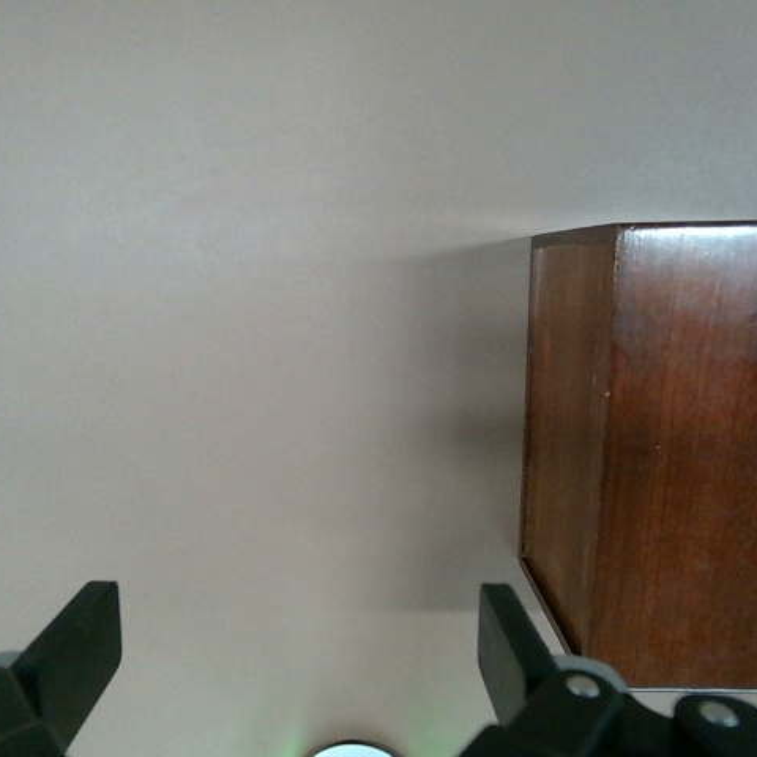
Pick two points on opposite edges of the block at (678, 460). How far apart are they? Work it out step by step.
Real size: about 33.4 cm
Opposite edges: (678, 224), (678, 685)
Apparent size = 685 - 224 = 461 px
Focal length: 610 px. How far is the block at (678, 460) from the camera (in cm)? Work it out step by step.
Depth = focal length * real size / apparent size = 610 * 33.4 / 461 = 44.2 cm
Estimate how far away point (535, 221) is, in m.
0.60
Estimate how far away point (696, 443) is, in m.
0.42
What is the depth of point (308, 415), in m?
0.65
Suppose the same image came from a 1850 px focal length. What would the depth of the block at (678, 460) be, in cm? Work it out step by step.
Depth = focal length * real size / apparent size = 1850 * 33.4 / 461 = 134.0 cm
